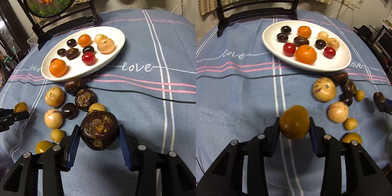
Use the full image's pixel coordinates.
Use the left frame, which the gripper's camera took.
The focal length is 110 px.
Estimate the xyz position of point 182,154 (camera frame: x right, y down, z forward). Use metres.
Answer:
(0.119, 0.078, 0.098)

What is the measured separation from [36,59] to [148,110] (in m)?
0.493

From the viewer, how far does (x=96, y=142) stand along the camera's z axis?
106 mm

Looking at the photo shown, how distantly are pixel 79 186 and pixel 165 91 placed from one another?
21.3 centimetres

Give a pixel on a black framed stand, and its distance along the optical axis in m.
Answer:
(66,22), 0.418 m

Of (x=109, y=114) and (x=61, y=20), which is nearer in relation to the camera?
(x=109, y=114)

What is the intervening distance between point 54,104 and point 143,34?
0.309 metres

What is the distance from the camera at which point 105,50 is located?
9.43 inches

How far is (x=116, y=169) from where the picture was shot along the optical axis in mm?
123

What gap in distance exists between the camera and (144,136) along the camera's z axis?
0.137 metres

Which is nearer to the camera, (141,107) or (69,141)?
(69,141)

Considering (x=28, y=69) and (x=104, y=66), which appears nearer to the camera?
(x=104, y=66)

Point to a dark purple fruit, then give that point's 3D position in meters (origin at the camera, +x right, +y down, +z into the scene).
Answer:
(99, 130), at (0.001, 0.034, 0.107)

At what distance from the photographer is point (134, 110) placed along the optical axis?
0.535 feet

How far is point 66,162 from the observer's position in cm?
6.5

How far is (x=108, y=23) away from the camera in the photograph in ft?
1.221

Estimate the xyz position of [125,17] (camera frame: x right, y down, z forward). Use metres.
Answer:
(0.118, -0.357, 0.359)

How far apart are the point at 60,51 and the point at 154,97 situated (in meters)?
0.302

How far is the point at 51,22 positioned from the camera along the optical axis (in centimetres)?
40.9
